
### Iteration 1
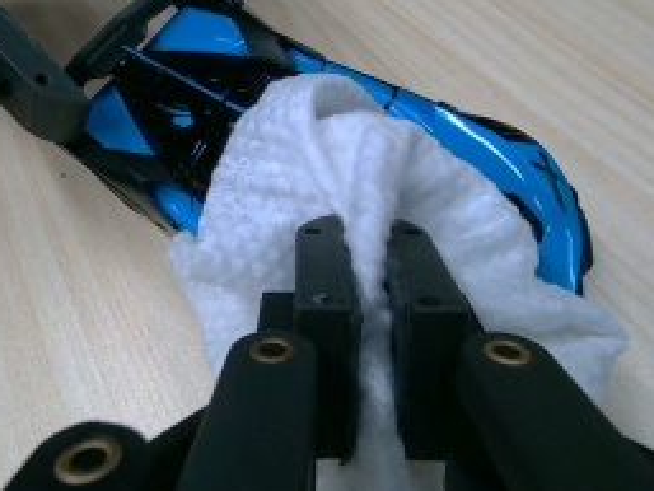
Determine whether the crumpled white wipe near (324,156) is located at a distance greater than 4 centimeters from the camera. yep

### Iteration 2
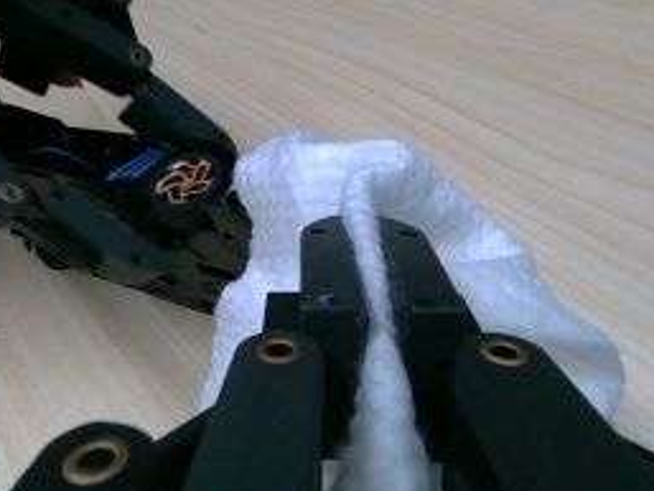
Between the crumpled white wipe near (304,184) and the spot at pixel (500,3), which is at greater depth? the spot at pixel (500,3)
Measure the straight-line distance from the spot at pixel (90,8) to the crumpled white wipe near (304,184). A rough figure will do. 11 centimeters
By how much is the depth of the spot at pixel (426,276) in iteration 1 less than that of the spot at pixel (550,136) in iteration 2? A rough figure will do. 15 centimeters
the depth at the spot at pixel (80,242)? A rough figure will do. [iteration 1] 17 centimeters
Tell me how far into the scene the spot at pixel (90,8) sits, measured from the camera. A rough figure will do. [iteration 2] 17 centimeters
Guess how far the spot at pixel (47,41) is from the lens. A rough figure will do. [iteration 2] 16 centimeters
